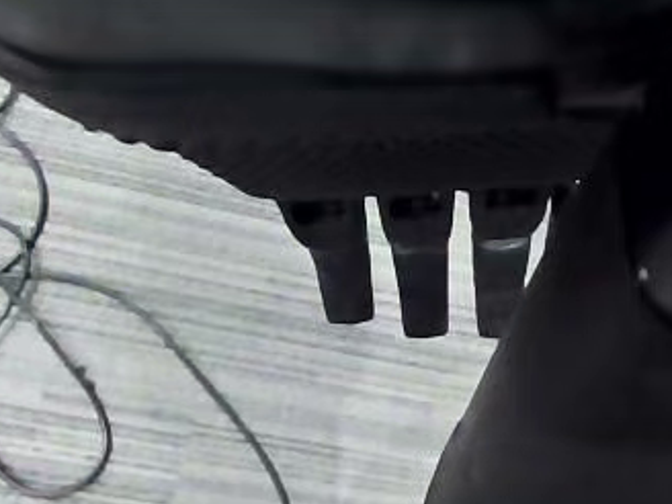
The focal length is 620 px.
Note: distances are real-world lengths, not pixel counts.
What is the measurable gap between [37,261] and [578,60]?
61.1 centimetres

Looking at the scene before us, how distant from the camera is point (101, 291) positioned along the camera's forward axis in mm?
591

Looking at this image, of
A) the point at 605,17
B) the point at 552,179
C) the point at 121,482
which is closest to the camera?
the point at 605,17

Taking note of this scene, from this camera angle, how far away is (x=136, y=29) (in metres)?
0.054

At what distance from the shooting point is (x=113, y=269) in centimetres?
59.7

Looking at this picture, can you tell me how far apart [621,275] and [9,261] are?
0.626 m

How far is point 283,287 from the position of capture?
592 millimetres

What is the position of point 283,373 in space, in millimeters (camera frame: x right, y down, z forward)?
(-46, 109, 565)

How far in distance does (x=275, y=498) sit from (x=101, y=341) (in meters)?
0.199

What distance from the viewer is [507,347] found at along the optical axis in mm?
55

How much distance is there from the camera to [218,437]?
54.7 cm

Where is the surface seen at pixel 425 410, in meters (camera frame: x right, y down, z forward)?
(0.080, 0.145, 0.555)

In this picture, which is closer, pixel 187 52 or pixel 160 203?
pixel 187 52

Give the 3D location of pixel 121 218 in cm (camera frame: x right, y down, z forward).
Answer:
(-18.2, -2.6, 61.3)

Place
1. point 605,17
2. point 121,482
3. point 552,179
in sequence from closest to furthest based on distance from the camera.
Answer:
point 605,17 < point 552,179 < point 121,482

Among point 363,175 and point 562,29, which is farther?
point 363,175

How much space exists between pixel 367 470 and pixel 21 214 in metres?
0.370

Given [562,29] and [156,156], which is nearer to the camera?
[562,29]

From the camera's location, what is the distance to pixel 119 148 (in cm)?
63.5

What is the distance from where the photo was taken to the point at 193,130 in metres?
0.065

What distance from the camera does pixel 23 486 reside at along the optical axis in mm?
534

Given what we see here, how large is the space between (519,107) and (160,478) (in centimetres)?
54.6

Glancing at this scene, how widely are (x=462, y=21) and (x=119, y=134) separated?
0.036m
